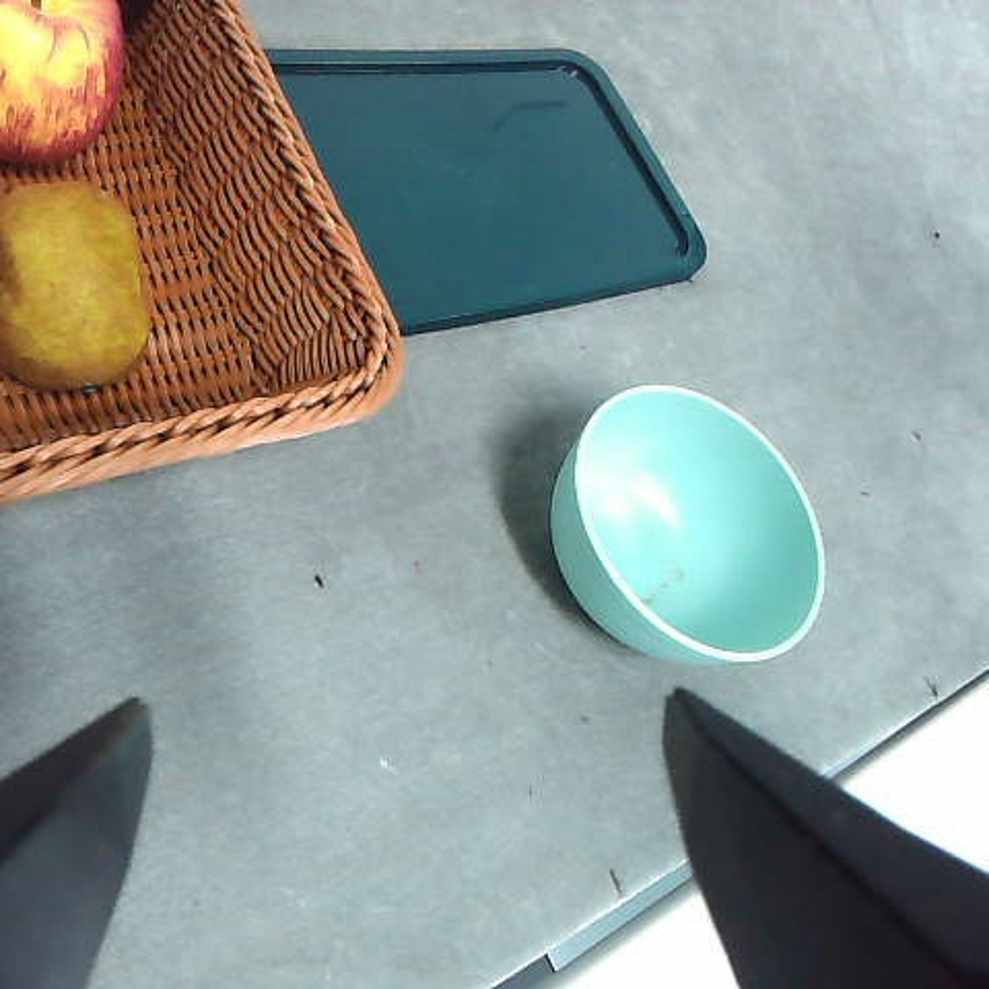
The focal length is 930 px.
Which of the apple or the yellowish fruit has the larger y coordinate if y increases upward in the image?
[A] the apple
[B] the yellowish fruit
A
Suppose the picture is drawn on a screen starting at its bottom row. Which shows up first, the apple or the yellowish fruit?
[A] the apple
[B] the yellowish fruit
B
